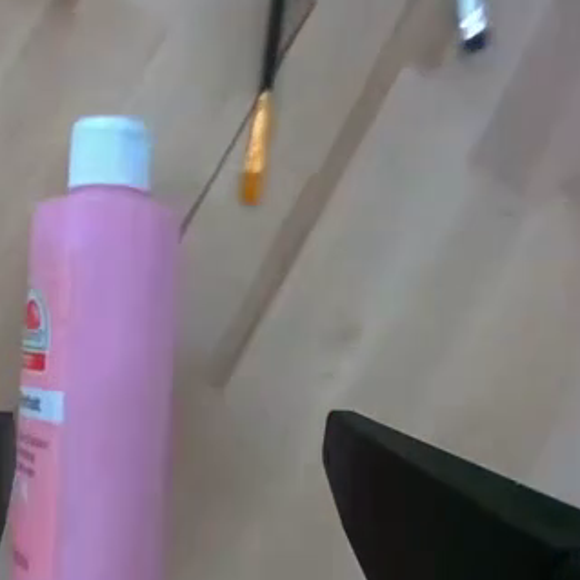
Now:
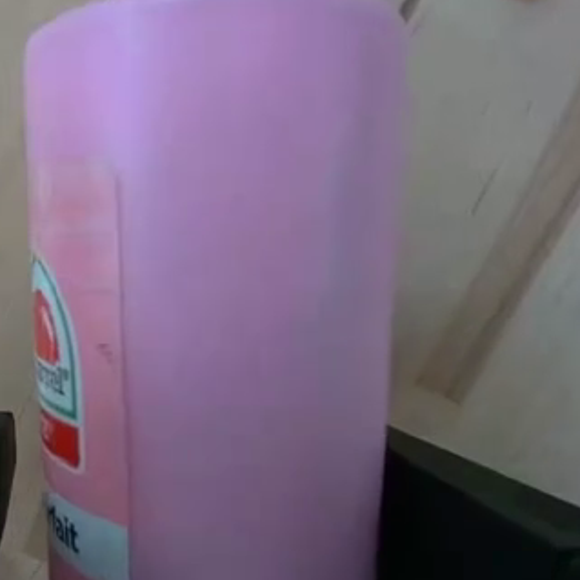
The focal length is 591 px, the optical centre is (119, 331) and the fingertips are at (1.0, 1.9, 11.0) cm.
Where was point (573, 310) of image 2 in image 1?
[278, 344]
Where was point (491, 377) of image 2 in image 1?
[240, 373]
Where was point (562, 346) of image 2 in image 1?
[273, 361]
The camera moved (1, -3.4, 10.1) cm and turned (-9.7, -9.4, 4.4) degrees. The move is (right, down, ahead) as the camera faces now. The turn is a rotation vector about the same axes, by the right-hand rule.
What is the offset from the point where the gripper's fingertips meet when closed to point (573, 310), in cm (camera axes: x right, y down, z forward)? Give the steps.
Same point in image 1: (278, 344)
Lens distortion: small
Without the rotation = (278, 344) rotated by (9.7, 9.4, -4.4) degrees = (387, 224)
Disparity in x = 387 - 573 = -186 px
Pixels from centre = 387 - 119 = 268 px
Depth = (focal length * move right - pixels from centre * move ahead) / disparity = (591 * 1 - 268 * 10.1) / (-186) = (591 - 2706.8) / (-186) = -2115.8 / (-186) = 11.4 cm
Right of the camera = (x - centre x) * depth / focal length = (573 - 119) * 11.4 / 591 = 8.8 cm
Down from the camera = (y - centre y) * depth / focal length = (310 - 331) * 11.4 / 591 = -0.4 cm
Offset = (right, down, depth) - fingertips = (8.8, -0.4, 11.4) - (1.0, 1.9, 11.0) = (7.8, -2.3, 0.4) cm
Would the fingertips close on that exact spot? no
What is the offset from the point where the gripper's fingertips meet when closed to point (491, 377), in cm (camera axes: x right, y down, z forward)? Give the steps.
Same point in image 1: (240, 373)
Lens distortion: small
Without the rotation = (240, 373) rotated by (9.7, 9.4, -4.4) degrees = (345, 258)
Disparity in x = 345 - 491 = -146 px
Pixels from centre = 345 - 119 = 226 px
Depth = (focal length * move right - pixels from centre * move ahead) / disparity = (591 * 1 - 226 * 10.1) / (-146) = (591 - 2282.6) / (-146) = -1691.6 / (-146) = 11.6 cm
Right of the camera = (x - centre x) * depth / focal length = (491 - 119) * 11.6 / 591 = 7.3 cm
Down from the camera = (y - centre y) * depth / focal length = (377 - 331) * 11.6 / 591 = 0.9 cm
Offset = (right, down, depth) - fingertips = (7.3, 0.9, 11.6) - (1.0, 1.9, 11.0) = (6.3, -1.0, 0.6) cm
Would the fingertips close on that exact spot? no
